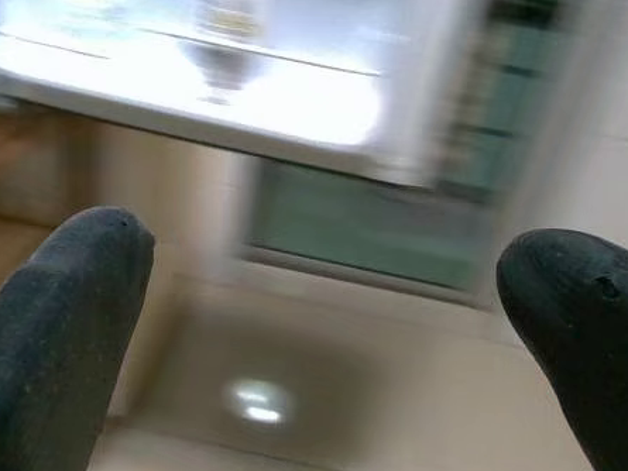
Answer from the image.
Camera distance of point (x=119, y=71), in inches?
I'd say 17.8 inches.
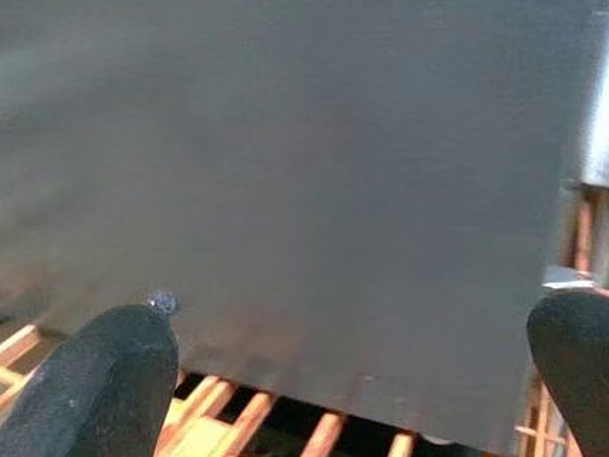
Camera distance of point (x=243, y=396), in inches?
I'd say 14.2 inches.
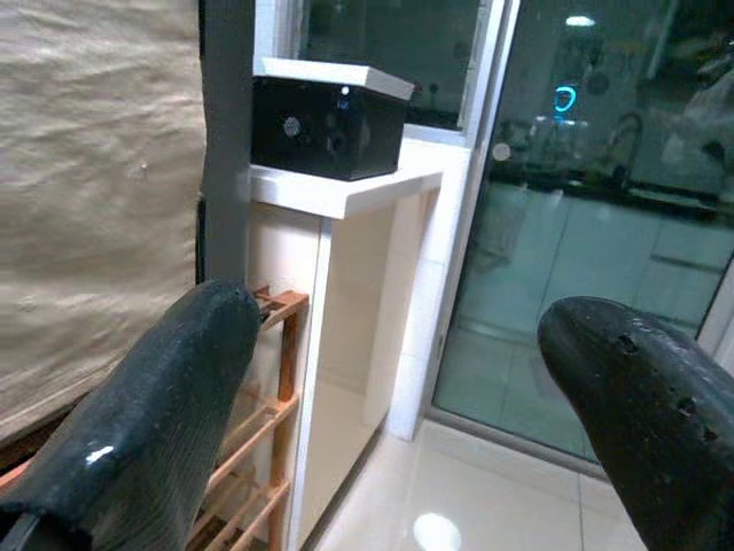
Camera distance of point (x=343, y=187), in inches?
I'd say 25.5 inches.
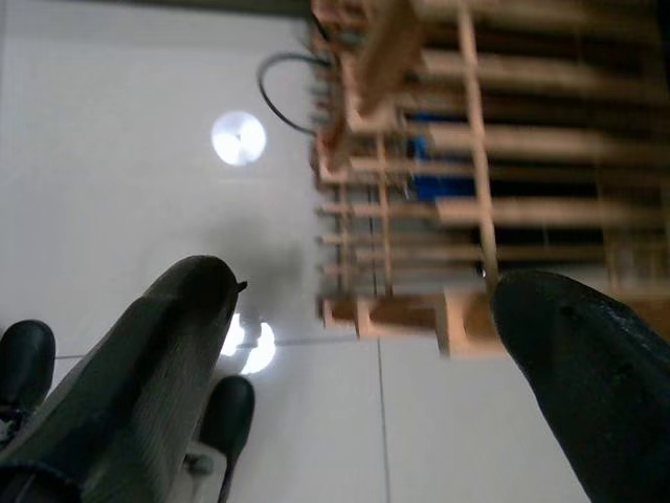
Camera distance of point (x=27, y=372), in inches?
I'd say 22.1 inches.
